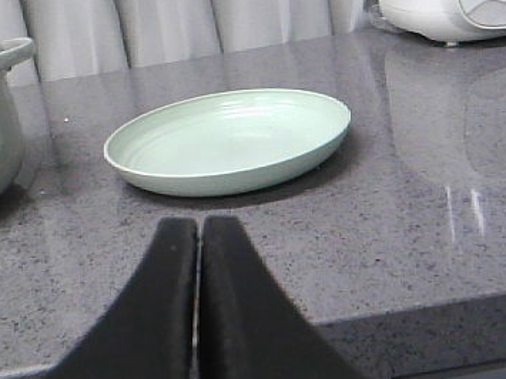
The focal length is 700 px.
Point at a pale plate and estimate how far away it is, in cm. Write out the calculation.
Pixel: (227, 143)
Opposite edges: (106, 158), (346, 128)
Apparent span = √((346 - 106)² + (158 - 128)²) = 242 px
Physical span ≈ 18.9 cm
Distance = focal length × physical span / apparent span = 700 × 18.9 / 242 = 54.7 cm
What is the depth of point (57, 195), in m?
0.564
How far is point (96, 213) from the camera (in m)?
0.518
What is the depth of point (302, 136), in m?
0.575
